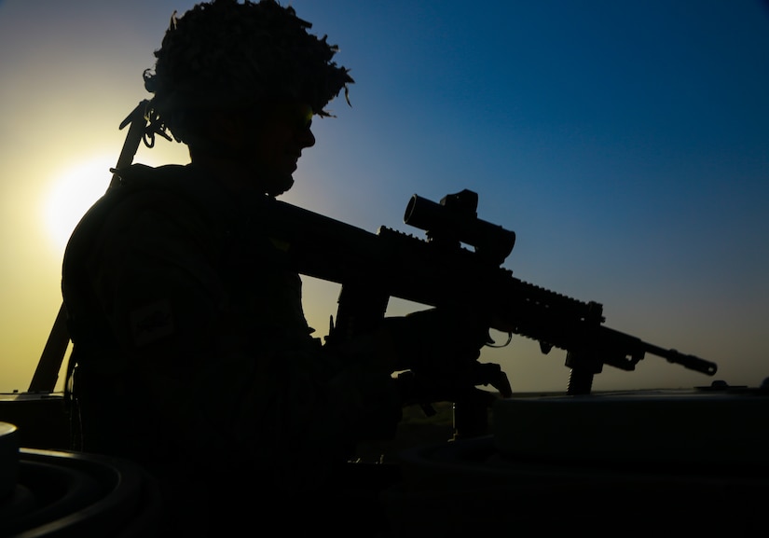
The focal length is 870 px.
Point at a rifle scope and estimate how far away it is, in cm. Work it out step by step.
Pixel: (460, 225)
Edge pixels: (408, 202), (513, 246)
Apparent size = √((513 - 408)² + (246 - 202)²) = 114 px
Actual size ≈ 17.6 cm
Distance from the camera = focal length × actual size / apparent size = 870 × 17.6 / 114 = 134.3 cm
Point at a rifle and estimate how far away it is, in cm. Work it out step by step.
Pixel: (455, 282)
Edge pixels: (261, 215), (716, 368)
Apparent size = √((716 - 261)² + (368 - 215)²) = 480 px
Actual size ≈ 73.8 cm
Distance from the camera = focal length × actual size / apparent size = 870 × 73.8 / 480 = 133.8 cm
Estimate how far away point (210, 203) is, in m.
1.026
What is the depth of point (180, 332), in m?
0.914
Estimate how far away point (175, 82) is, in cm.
121.9
